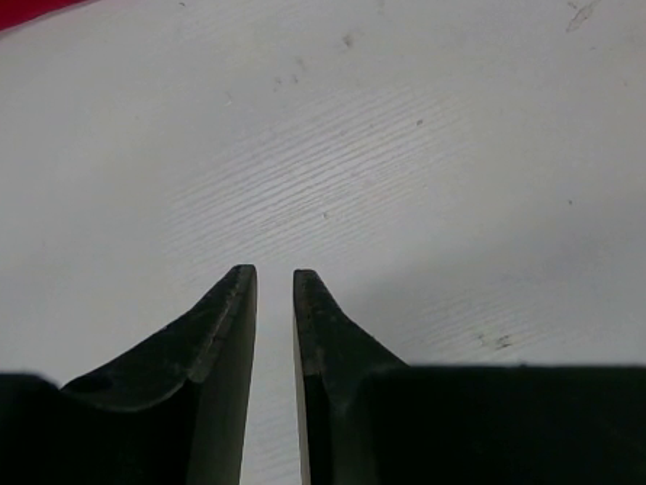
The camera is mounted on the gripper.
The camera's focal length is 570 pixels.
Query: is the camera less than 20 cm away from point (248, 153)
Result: no
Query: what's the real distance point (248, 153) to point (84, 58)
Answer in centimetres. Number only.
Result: 11.9
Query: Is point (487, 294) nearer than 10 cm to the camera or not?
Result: no
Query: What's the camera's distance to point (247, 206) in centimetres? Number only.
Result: 32.8
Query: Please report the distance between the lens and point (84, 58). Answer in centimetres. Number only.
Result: 33.4
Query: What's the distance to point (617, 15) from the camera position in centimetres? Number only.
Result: 31.2
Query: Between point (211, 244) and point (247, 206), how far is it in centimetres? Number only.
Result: 3.1
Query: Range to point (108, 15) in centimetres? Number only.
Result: 33.2
